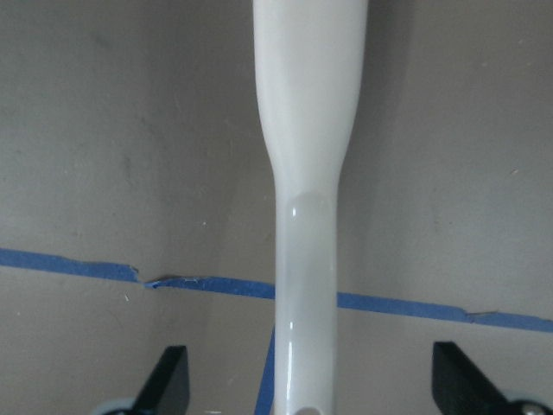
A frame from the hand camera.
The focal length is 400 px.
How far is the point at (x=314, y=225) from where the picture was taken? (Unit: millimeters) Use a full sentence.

Along the camera's viewing axis, the point at (x=314, y=225) is 151 mm out.

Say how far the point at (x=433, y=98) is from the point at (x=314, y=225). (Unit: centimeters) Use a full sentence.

Taking depth into account, the point at (x=433, y=98) and the point at (x=314, y=225) are 9.5 cm apart.

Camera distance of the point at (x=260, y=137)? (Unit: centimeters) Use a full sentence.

Seen from the camera, the point at (x=260, y=137) lies at a depth of 19.4 cm.

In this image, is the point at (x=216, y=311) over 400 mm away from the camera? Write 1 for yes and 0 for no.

0

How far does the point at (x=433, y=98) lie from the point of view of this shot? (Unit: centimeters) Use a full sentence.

The camera is separated from the point at (x=433, y=98) by 19.3 cm.

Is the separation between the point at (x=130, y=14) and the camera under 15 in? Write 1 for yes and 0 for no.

1

